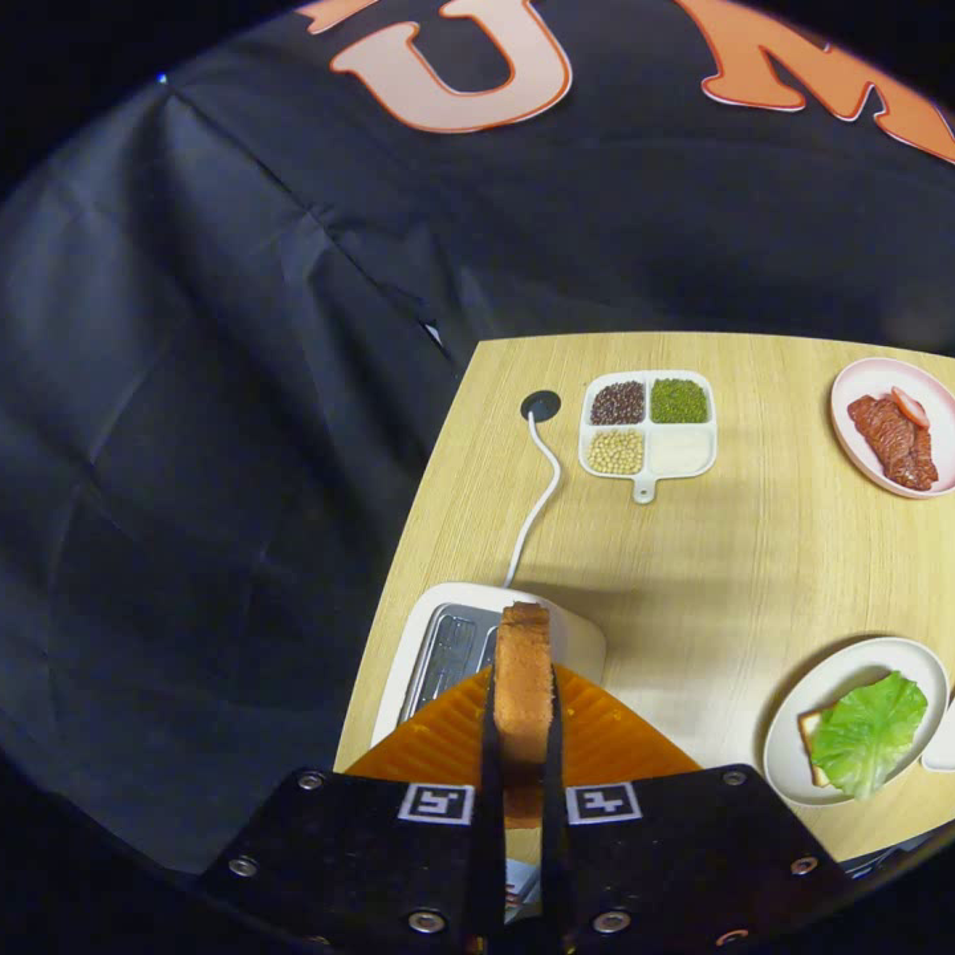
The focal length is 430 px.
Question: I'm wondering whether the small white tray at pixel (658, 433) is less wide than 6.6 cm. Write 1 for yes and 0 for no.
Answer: 0

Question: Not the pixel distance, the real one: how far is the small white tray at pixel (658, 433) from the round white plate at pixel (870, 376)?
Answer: Around 30.3 cm

